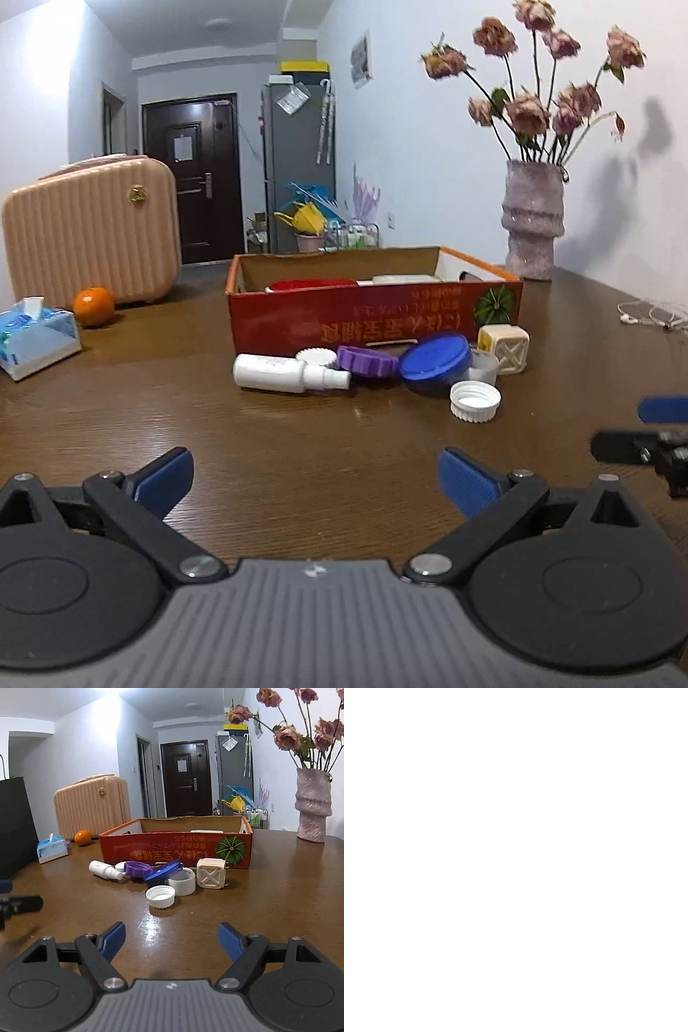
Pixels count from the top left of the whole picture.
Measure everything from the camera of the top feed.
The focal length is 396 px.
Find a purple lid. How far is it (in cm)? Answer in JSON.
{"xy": [367, 360], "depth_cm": 32.7}
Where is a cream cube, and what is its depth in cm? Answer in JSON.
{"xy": [504, 347], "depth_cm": 33.8}
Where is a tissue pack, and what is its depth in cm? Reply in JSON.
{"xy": [31, 337], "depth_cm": 37.2}
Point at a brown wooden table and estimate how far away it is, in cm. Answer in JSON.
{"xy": [309, 424], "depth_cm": 29.6}
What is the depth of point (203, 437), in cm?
28.1
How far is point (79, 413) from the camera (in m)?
0.307
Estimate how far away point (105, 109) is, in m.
2.841
